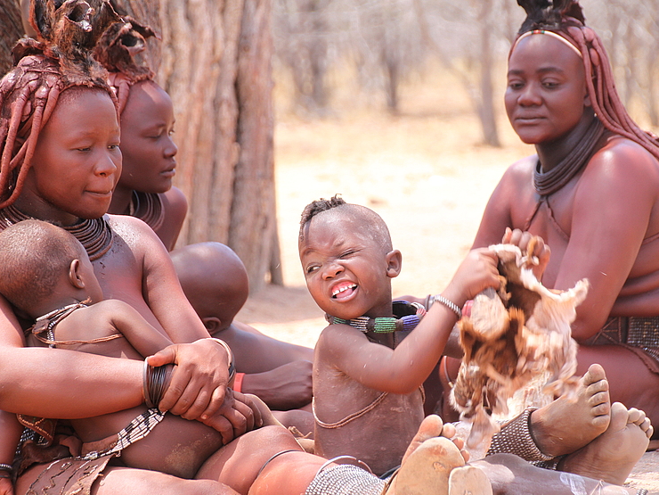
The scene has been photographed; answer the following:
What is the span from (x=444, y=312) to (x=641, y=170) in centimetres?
259

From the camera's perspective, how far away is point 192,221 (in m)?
13.3

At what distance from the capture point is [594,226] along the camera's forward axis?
715 cm

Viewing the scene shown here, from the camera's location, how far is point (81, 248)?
5460 mm

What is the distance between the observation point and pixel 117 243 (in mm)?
6007

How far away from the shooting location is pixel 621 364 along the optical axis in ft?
24.0

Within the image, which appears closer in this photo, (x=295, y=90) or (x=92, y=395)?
(x=92, y=395)

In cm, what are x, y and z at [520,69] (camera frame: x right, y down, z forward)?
(92, -85, 792)

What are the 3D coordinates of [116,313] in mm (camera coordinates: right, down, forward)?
(-670, 207, 5198)

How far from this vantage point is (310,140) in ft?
116

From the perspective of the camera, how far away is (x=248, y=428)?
5519 mm

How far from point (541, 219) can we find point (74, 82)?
2.98 m

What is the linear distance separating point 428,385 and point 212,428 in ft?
8.27

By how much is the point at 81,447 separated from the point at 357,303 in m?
1.02

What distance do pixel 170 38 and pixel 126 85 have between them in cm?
390

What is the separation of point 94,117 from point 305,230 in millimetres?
813

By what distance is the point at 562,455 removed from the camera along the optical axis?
575 cm

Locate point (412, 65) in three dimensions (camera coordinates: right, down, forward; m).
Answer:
(2.51, -5.48, 49.79)

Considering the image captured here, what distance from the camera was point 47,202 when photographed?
5.70 meters

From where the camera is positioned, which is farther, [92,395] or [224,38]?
[224,38]

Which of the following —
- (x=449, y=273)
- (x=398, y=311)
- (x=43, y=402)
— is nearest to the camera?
(x=43, y=402)

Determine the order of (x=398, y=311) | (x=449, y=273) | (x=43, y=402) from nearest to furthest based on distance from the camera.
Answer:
(x=43, y=402)
(x=398, y=311)
(x=449, y=273)

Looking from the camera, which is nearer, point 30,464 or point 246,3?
point 30,464
